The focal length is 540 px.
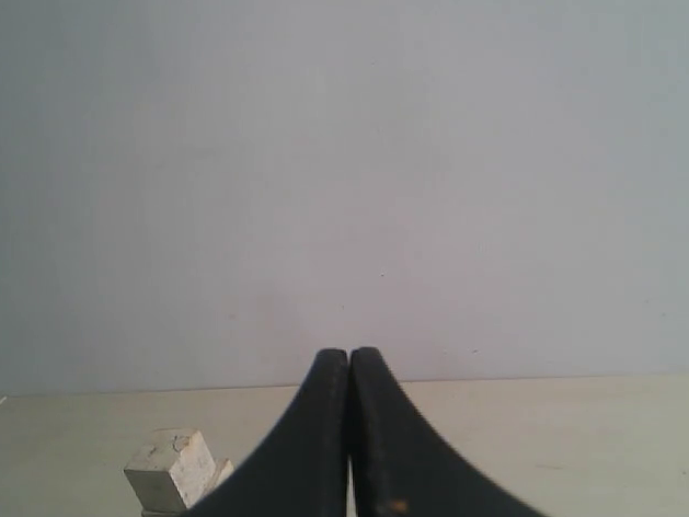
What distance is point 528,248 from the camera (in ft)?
1.976

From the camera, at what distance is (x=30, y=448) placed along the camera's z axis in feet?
2.659

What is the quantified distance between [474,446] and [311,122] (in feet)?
1.311

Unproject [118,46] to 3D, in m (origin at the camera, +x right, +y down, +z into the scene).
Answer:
(-0.251, -0.236, 0.596)

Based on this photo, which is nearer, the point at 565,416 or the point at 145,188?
the point at 565,416

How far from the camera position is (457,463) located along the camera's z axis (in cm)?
7.5

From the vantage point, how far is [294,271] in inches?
27.13

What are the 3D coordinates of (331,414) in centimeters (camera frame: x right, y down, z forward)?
(-0.2, 2.5, 8.9)

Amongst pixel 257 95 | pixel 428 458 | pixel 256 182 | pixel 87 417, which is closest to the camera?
pixel 428 458

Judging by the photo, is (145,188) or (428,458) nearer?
(428,458)

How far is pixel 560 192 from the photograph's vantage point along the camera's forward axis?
56.5 cm

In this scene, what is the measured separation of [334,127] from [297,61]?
0.255 feet

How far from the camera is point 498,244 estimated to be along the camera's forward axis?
0.609 meters

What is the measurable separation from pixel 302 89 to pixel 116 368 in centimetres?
54.6

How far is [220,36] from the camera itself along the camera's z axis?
564 millimetres

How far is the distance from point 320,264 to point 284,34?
27.1 centimetres

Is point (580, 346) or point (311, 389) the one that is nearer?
point (311, 389)

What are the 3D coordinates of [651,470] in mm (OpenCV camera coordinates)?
(292, 201, 527)

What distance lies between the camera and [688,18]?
0.465m

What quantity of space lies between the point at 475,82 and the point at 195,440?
1.340 ft

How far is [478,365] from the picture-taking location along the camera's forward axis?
694 mm

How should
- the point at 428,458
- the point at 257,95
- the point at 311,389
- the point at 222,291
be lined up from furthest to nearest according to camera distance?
the point at 222,291 → the point at 257,95 → the point at 311,389 → the point at 428,458

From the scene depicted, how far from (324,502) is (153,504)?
377 mm
